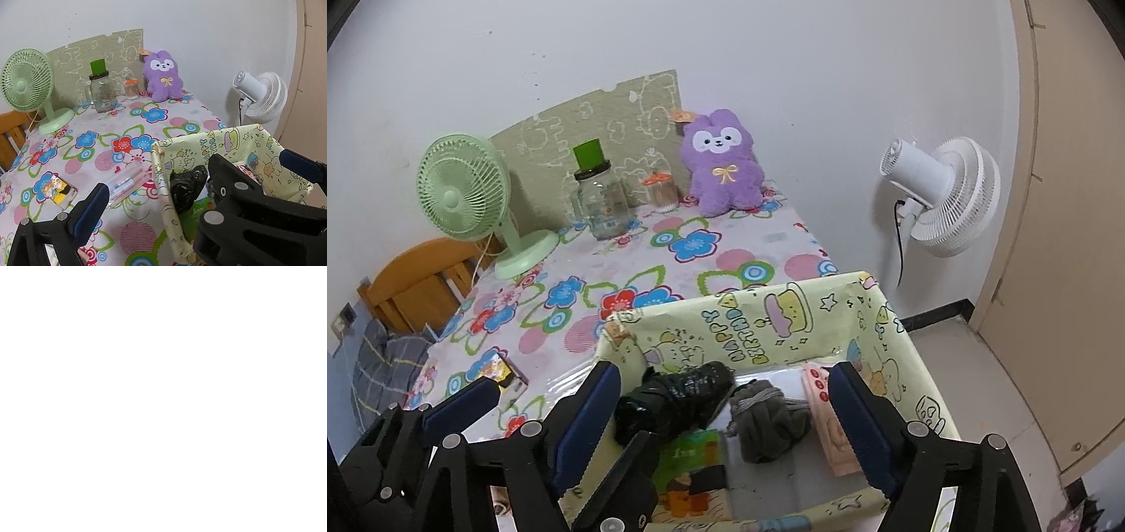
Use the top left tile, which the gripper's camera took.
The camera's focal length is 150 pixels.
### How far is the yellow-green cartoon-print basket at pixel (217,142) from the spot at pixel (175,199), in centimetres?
11.4 centimetres

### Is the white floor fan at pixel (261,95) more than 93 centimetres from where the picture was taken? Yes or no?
No

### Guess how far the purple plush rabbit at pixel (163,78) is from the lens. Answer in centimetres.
52.6 centimetres

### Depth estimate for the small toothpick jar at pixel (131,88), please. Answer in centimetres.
56.3 centimetres

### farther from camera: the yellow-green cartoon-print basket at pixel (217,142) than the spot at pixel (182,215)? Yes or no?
Yes

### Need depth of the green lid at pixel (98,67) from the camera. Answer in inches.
17.4 inches

